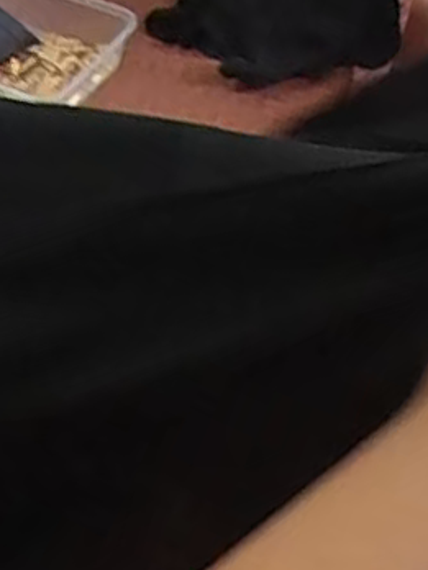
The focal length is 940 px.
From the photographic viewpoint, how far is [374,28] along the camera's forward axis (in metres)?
0.754

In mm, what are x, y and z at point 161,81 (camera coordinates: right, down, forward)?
(-38, -147, 671)

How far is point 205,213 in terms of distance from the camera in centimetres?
25.1

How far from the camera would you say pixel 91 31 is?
2.243 ft

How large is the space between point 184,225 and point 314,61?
474mm

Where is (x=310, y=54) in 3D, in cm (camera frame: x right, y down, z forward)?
(7.1, -17.0, 69.4)

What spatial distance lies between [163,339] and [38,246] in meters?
0.048

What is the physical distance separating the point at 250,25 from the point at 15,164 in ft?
1.544

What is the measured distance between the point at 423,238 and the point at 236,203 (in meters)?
0.051

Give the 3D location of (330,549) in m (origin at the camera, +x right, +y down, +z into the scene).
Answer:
(0.015, 0.034, 0.124)

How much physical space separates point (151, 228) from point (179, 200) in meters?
0.011

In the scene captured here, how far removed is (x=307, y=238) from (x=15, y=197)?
0.094m

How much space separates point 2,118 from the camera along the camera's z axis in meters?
0.281

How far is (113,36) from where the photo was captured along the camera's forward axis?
0.679 m

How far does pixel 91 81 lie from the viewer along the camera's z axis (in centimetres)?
66.0

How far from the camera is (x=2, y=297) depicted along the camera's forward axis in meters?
0.281

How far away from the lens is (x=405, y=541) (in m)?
0.121

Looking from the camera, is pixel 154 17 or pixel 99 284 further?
pixel 154 17

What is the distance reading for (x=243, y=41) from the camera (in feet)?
2.311

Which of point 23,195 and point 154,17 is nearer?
point 23,195
